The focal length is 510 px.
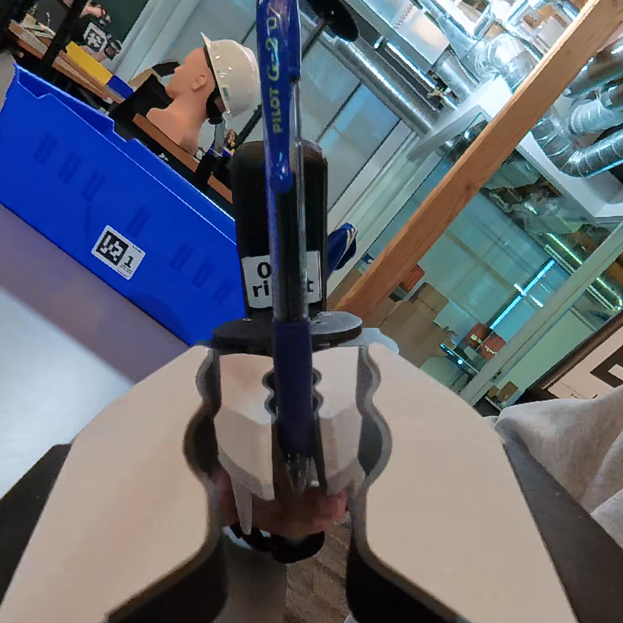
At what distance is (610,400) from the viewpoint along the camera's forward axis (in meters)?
0.386

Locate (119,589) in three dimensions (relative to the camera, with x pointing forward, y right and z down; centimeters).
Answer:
(6.2, -2.5, 3.7)

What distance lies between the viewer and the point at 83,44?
4309 millimetres

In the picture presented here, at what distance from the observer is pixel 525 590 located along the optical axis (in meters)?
0.063

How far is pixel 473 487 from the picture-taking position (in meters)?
0.080

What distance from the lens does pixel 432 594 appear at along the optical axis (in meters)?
0.062

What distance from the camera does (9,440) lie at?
21.4 cm

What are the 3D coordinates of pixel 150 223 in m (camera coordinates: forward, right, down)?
(0.450, -0.139, -0.069)

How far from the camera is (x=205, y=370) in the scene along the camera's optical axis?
0.112 m

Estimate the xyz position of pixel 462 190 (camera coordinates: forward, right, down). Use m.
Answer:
(2.947, 0.821, -0.618)

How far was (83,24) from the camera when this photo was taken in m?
4.257

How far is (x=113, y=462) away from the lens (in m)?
0.084
